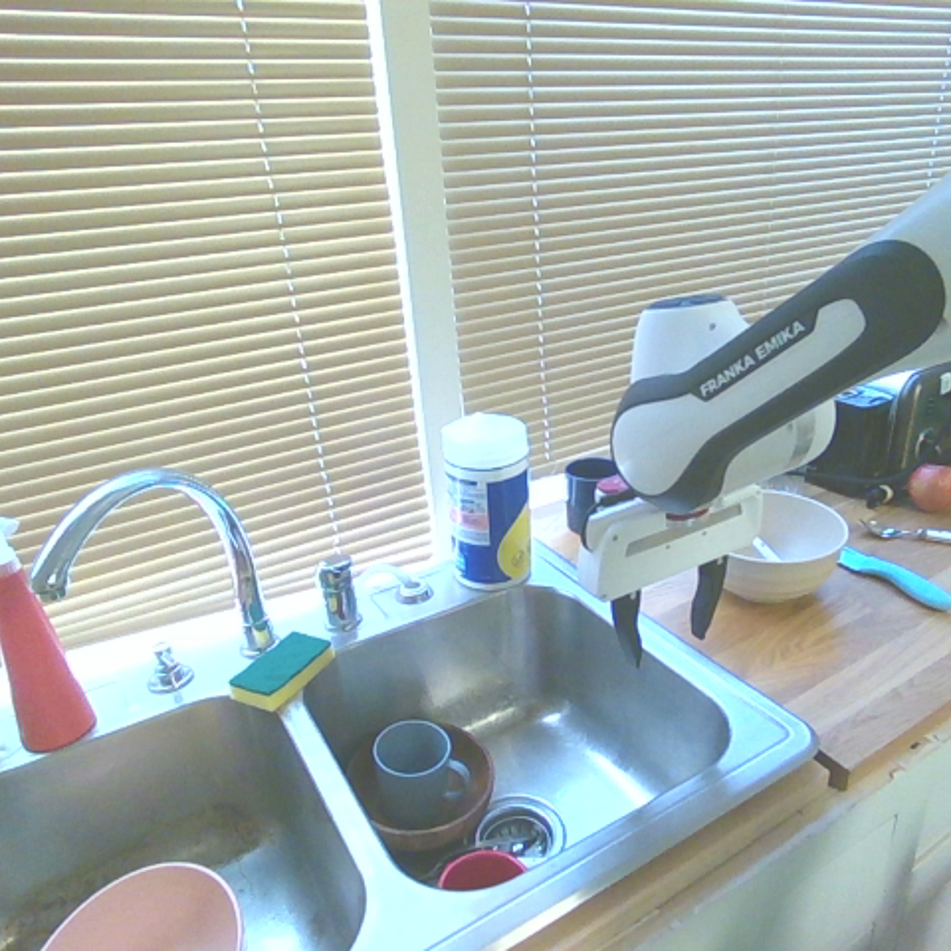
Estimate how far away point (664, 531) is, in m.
0.71
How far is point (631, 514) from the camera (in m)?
0.69
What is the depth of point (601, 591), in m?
0.69
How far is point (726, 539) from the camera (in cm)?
75.0
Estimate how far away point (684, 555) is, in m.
0.73
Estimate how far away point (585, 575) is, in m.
0.69
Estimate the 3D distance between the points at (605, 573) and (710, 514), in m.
0.12
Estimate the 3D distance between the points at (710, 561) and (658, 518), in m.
0.10
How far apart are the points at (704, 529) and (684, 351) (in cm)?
18.9
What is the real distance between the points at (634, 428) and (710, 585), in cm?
29.0
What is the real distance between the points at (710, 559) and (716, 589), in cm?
4.6
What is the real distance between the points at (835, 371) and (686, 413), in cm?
10.4
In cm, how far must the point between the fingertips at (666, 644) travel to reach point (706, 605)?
5.6
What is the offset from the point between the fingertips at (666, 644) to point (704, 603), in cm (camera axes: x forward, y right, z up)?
-0.4, 3.7, 4.3
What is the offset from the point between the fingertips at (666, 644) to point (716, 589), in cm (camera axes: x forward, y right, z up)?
-0.8, 4.8, 5.7
